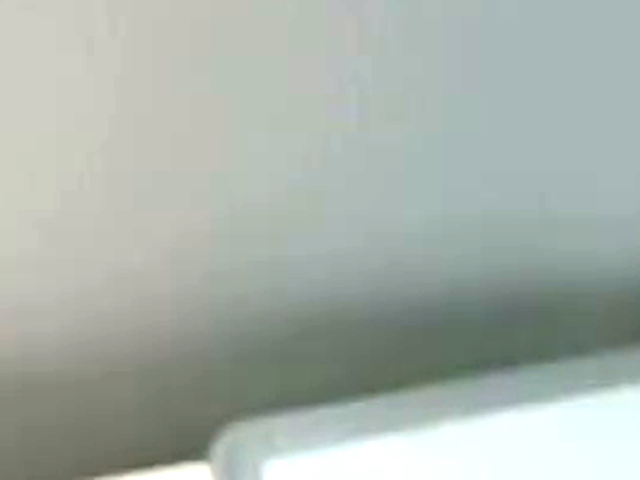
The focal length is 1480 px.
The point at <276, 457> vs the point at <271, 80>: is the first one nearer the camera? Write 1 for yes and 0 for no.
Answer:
0
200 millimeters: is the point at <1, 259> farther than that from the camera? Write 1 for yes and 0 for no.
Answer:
1
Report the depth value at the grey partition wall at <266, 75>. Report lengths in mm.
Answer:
489 millimeters
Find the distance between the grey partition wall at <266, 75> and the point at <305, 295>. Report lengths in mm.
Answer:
122 millimeters
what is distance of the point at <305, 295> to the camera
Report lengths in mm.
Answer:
585 millimeters
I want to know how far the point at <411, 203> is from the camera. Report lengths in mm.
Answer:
550 millimeters
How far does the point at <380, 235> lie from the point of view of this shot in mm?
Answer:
561 millimeters
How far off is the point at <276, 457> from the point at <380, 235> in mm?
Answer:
95 millimeters
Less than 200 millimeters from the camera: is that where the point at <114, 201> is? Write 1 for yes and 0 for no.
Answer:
0
